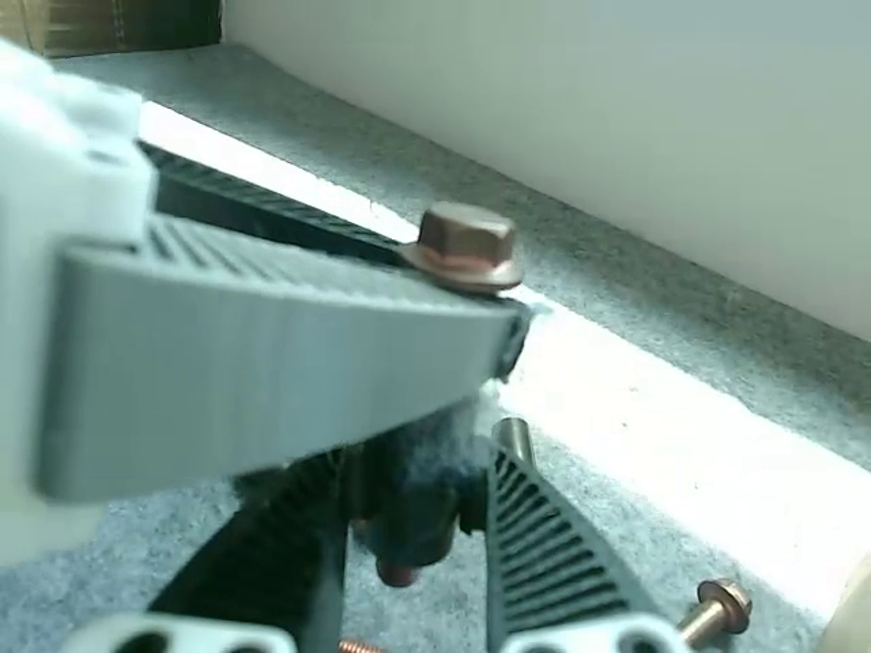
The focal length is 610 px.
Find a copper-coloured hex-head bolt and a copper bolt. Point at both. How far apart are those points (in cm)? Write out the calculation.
Copper-coloured hex-head bolt: pixel (464, 248), depth ≈ 9.4 cm
Copper bolt: pixel (724, 608), depth ≈ 22.5 cm
Difference in the image plane ≈ 15.1 cm
Depth difference = 22.5 - 9.4 = 13.1 cm
Distance = √(difference in the image plane² + depth difference²) = √(15.1² + 13.1²) = 20.0 cm
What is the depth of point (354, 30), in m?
0.58
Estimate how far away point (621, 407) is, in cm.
32.0
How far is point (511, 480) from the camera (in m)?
0.11
